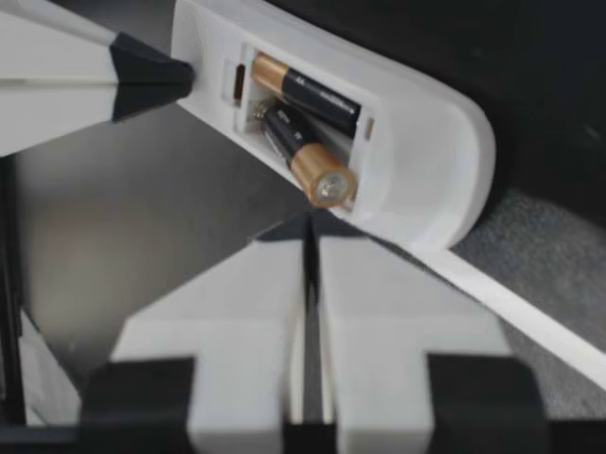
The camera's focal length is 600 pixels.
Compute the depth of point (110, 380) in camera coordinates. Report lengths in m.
0.061

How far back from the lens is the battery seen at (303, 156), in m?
0.182

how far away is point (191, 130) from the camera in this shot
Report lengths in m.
0.287

